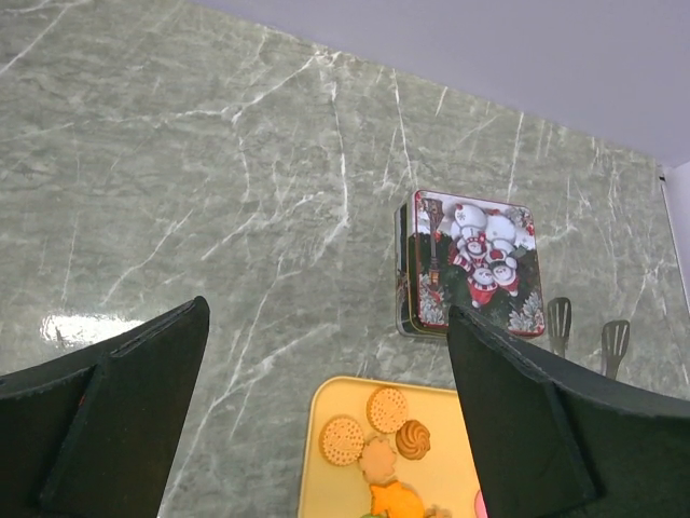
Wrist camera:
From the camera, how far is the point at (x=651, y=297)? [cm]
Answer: Around 69.3 centimetres.
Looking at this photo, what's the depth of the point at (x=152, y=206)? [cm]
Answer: Its depth is about 44.7 centimetres.
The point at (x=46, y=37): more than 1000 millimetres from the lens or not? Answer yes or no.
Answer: No
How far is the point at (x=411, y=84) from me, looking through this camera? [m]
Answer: It's about 0.632 metres away.
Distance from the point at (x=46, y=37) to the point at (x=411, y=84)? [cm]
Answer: It comes to 46.2 centimetres.
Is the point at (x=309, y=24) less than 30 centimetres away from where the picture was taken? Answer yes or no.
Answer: No
